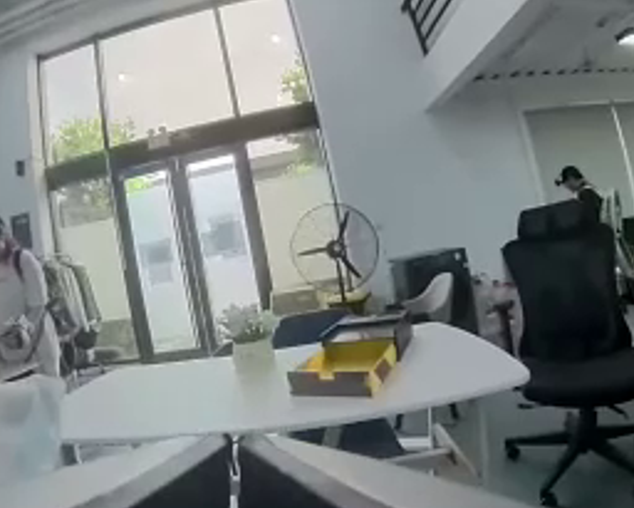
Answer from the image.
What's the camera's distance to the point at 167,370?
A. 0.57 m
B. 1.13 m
B
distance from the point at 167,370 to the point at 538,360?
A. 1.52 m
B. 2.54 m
A
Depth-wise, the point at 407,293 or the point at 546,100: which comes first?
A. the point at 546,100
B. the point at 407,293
B
